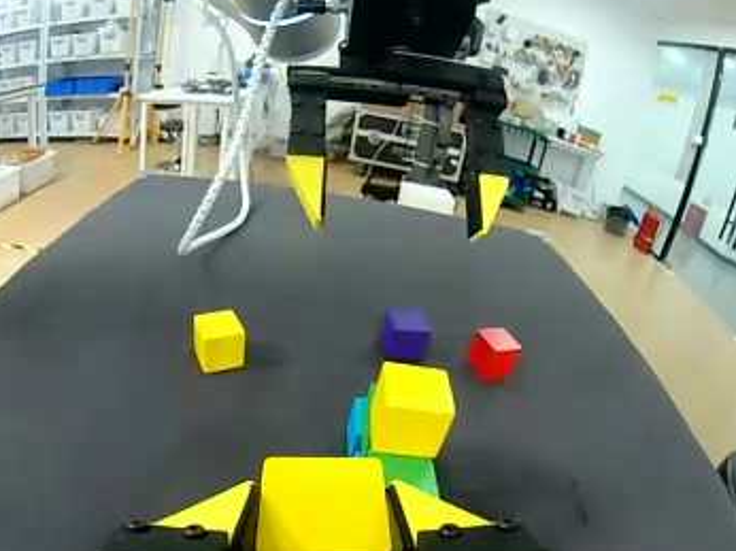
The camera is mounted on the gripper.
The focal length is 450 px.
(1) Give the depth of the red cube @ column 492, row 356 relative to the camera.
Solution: Around 0.341 meters.
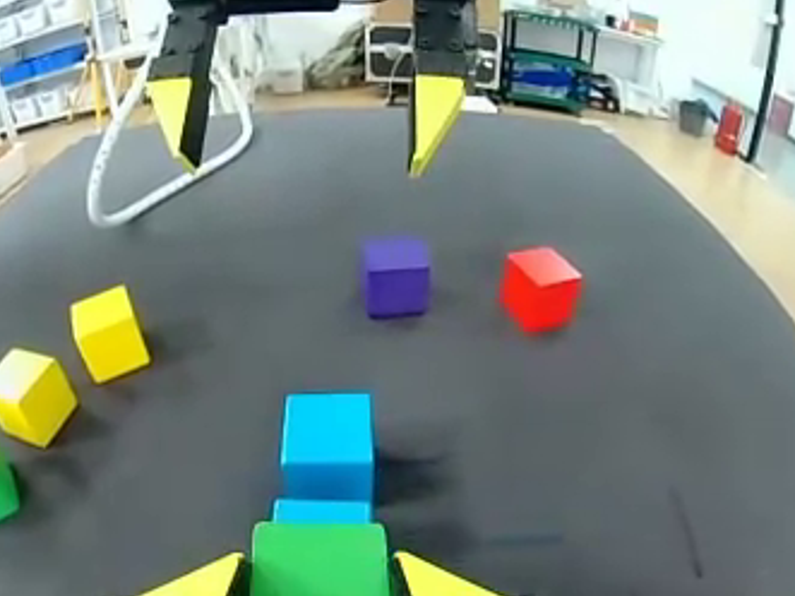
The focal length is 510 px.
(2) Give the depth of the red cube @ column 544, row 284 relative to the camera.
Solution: Around 0.228 meters.
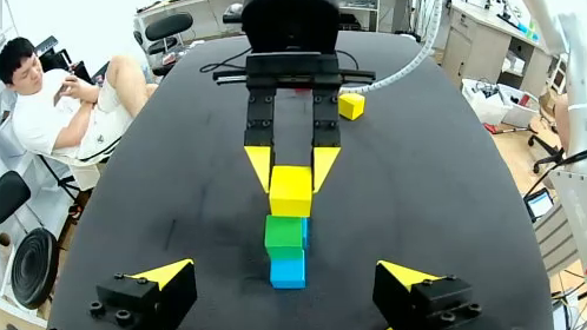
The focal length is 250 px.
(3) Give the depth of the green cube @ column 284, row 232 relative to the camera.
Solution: Around 0.201 meters.
